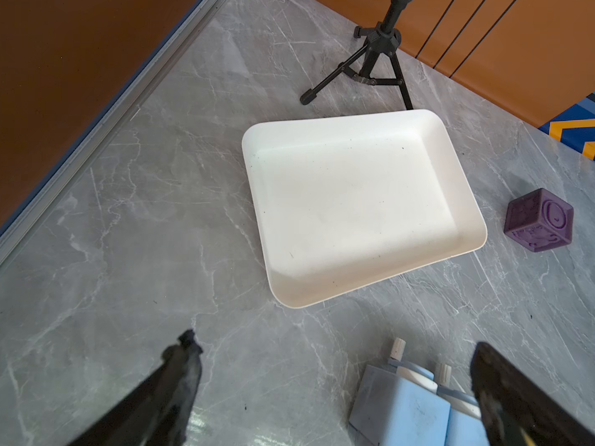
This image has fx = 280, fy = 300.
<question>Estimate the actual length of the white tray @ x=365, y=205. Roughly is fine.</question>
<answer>0.27m</answer>
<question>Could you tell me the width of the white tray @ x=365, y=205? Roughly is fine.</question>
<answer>0.19m</answer>
